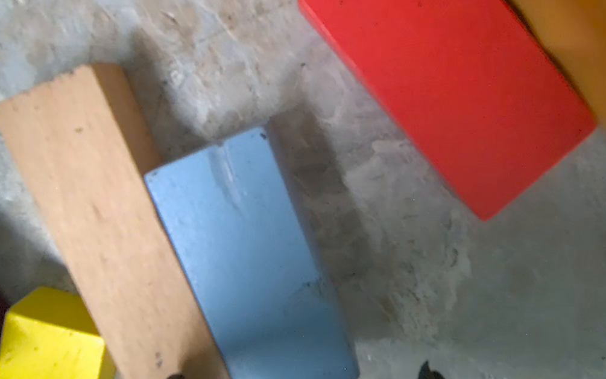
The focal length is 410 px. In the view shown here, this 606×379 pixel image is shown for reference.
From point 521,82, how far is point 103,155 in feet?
0.284

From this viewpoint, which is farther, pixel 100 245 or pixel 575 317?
pixel 575 317

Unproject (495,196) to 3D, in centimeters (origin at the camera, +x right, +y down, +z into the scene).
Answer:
(4.1, 0.1, 8.7)

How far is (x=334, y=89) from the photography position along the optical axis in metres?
0.096

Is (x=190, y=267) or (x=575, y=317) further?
(x=575, y=317)

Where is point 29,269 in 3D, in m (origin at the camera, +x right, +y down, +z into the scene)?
(-0.072, 0.019, 0.107)

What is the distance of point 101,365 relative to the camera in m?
0.099

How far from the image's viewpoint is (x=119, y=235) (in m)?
0.089

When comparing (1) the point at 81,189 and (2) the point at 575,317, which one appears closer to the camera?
(1) the point at 81,189

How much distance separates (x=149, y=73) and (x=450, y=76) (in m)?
0.068

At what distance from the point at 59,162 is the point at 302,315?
0.061 metres

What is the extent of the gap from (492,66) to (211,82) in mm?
61

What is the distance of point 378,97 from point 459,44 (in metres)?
0.018

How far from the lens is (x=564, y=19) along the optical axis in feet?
0.223

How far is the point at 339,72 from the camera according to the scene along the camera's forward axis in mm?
95

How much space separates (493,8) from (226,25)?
0.185 ft

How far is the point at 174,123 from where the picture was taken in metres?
0.098

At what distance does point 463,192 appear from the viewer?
0.288 feet

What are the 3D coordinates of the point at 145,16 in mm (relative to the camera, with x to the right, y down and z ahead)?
(-37, -38, 92)

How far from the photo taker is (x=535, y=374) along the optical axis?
0.115m

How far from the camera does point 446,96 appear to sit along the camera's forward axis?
0.082 meters
